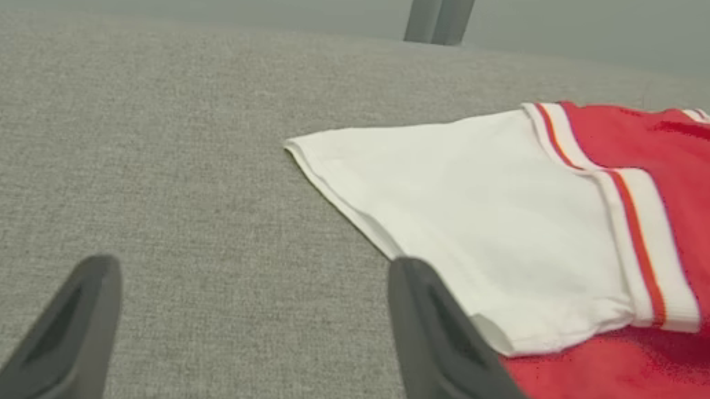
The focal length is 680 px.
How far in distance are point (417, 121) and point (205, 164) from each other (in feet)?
0.36

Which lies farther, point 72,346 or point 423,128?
point 423,128

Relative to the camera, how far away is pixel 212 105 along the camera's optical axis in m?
0.31

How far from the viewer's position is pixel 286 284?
22.3 cm

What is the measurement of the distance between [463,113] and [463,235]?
11.3 cm

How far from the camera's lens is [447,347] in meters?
0.09

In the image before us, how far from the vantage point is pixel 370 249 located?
0.24 m

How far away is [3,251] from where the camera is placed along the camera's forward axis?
0.686ft

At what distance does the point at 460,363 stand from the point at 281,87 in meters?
0.27

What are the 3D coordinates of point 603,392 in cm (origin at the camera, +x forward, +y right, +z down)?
(20.0, 6.9, 5.5)

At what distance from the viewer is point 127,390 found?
17.8 centimetres

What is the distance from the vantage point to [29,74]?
0.31 m

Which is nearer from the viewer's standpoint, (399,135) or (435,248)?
(435,248)

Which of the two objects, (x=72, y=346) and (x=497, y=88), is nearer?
(x=72, y=346)

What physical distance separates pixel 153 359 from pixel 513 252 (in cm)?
12.5

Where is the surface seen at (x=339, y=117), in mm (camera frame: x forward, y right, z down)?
(321, -8, -38)

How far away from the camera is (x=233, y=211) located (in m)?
0.25

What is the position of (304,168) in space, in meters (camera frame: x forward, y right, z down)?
(0.276, -0.021, -0.013)

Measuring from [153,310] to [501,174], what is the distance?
14.7 cm

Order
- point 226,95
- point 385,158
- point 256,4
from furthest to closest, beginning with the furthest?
point 256,4 → point 226,95 → point 385,158

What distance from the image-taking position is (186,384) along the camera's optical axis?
0.604 ft

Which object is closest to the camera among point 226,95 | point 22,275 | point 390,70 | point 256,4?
point 22,275

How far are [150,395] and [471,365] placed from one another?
12.2 centimetres
